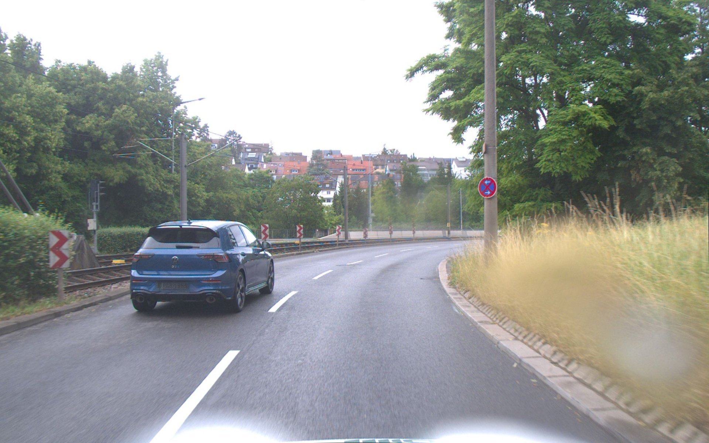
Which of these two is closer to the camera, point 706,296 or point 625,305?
point 625,305

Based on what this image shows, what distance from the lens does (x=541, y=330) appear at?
23.5ft

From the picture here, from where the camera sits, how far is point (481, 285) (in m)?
10.6

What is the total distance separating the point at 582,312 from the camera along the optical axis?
254 inches

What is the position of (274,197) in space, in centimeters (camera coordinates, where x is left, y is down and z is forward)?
(961, -216, 6680)

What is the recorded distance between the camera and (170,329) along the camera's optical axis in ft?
27.3

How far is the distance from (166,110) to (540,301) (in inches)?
1823

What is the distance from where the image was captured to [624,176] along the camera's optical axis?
75.4 ft

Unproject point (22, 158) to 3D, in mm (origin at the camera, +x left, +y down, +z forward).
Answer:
(19174, -3189, 33849)

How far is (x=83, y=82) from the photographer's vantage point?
44947mm

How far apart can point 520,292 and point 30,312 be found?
7.11 meters

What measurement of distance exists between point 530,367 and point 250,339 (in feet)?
11.2

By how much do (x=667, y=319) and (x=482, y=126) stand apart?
20.1 meters

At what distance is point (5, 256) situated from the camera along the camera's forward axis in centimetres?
967

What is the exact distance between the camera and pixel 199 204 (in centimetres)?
5327

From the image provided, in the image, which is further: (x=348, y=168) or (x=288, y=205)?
(x=288, y=205)

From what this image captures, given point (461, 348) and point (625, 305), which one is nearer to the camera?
point (625, 305)

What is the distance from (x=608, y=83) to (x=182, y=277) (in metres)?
18.7

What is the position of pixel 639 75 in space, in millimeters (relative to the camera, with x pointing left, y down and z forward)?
(-10536, -5146, 22530)

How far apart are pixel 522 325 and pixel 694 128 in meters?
23.7

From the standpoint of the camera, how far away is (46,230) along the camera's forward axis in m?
9.57

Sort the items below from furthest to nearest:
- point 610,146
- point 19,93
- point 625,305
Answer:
point 19,93 → point 610,146 → point 625,305

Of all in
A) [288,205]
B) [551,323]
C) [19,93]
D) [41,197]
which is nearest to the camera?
[551,323]
